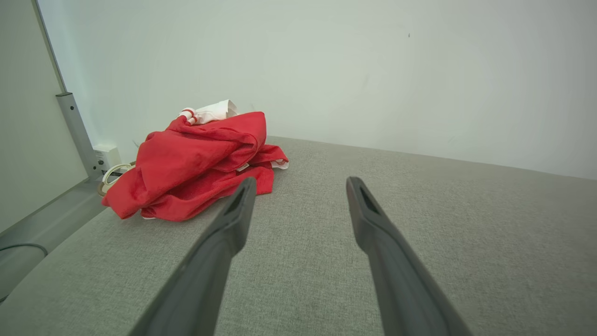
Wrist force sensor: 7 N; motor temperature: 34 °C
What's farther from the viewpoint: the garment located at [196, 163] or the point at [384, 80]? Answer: the point at [384, 80]
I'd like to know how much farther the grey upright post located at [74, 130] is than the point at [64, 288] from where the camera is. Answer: 51.6 cm
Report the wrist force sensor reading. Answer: 7 N
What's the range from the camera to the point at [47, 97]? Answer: 63.1 cm
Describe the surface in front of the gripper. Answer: It is a flat, grey surface with a fabric-like texture.
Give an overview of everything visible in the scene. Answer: A red cloth item with some white parts lies on a grey surface, toward the left and near a plain white wall. A metal frame with a pale panel and some cables is at the left edge. Two dark gripper fingers reach in from the bottom of the view.
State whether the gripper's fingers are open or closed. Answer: Open, with nothing between them
